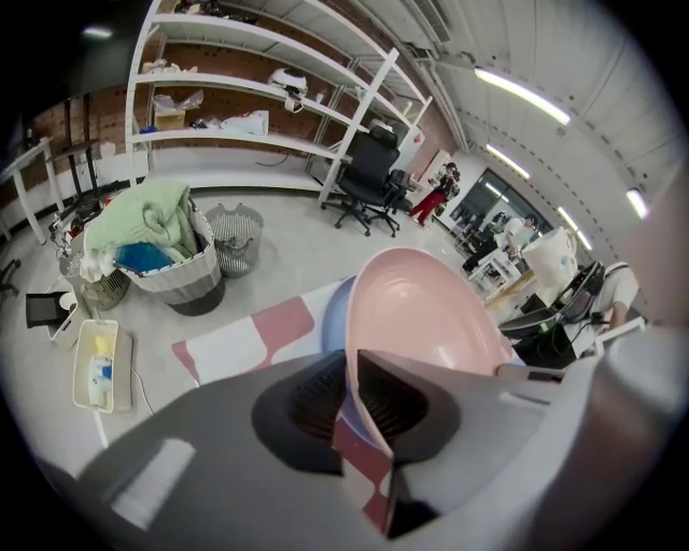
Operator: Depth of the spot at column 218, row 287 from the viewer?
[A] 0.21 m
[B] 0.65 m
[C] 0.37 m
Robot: [B] 0.65 m
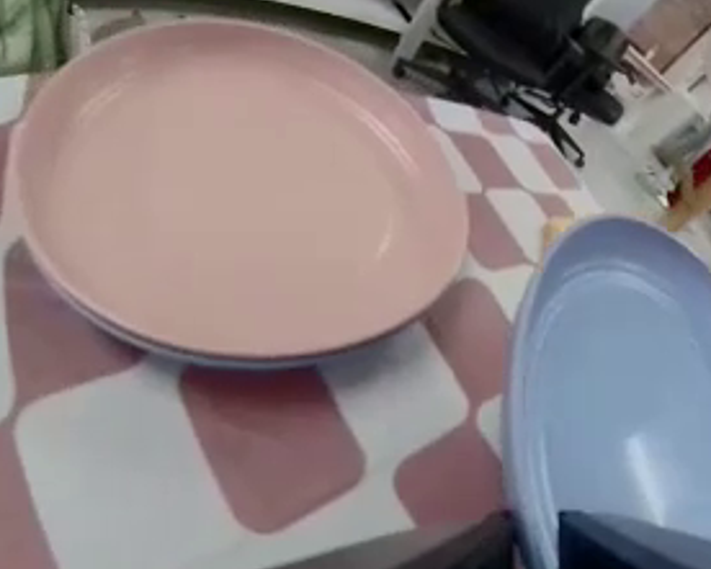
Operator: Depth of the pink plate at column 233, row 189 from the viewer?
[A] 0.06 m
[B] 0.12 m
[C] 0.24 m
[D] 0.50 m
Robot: [C] 0.24 m
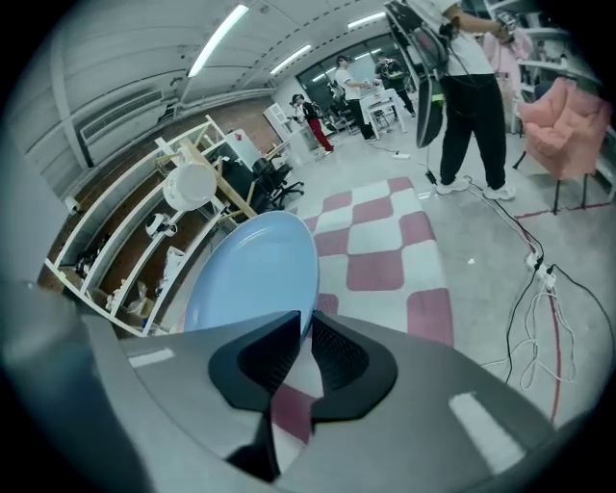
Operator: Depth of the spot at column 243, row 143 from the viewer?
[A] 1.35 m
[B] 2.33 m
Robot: [B] 2.33 m
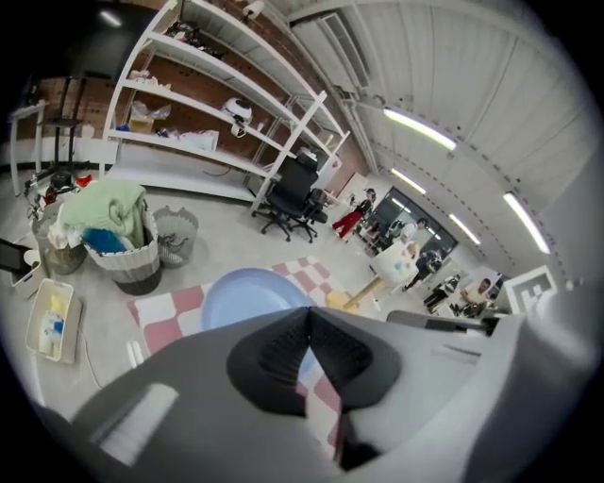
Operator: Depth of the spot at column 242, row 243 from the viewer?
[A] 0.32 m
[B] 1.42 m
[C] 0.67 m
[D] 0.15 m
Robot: [B] 1.42 m
